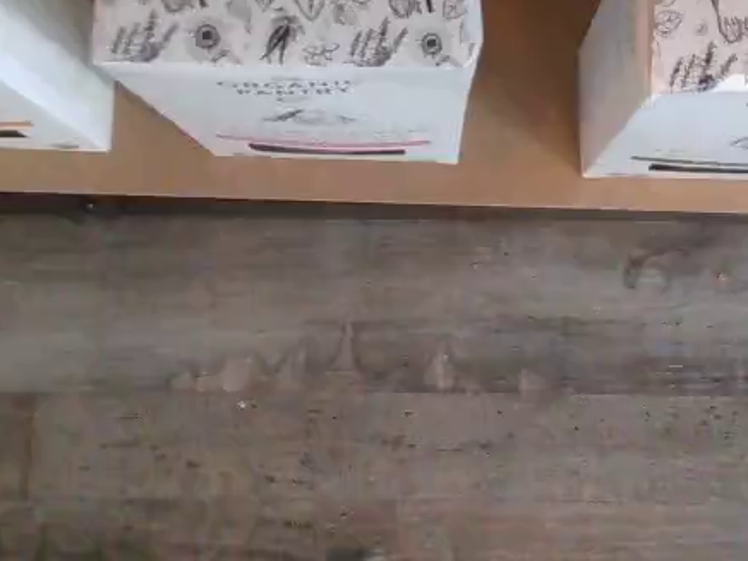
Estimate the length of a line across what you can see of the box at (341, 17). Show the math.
Actual size ≈ 12.2 cm
Opposite edges: (97, 10), (481, 22)
Apparent size = √((481 − 97)² + (22 − 10)²) = 384 px
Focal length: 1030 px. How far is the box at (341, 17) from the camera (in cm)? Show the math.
Distance = focal length × actual size / apparent size = 1030 × 12.2 / 384 = 32.7 cm
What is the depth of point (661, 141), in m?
0.40
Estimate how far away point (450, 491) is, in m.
0.54
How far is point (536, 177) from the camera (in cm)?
50.6
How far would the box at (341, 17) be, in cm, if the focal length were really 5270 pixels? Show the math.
Distance = focal length × actual size / apparent size = 5270 × 12.2 / 384 = 167.4 cm
